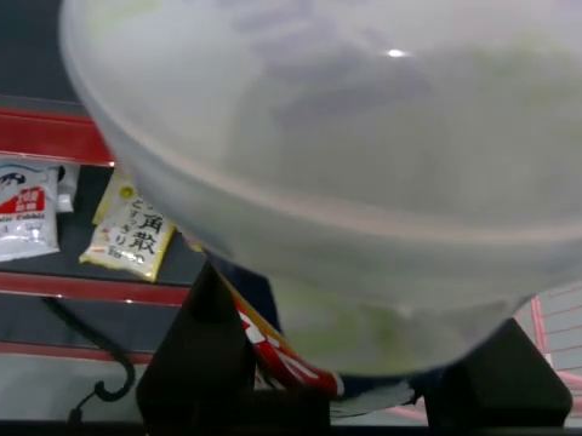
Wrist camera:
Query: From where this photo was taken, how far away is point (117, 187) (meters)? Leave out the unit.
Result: 0.712
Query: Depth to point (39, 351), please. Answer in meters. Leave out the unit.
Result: 0.994
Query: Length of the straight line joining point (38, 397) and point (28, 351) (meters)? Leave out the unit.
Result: 0.122
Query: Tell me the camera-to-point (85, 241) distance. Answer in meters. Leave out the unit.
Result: 0.687
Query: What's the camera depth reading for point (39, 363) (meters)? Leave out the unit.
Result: 1.033
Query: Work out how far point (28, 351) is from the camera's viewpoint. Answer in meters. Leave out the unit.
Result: 0.994
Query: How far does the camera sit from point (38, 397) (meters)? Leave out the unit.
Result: 1.004
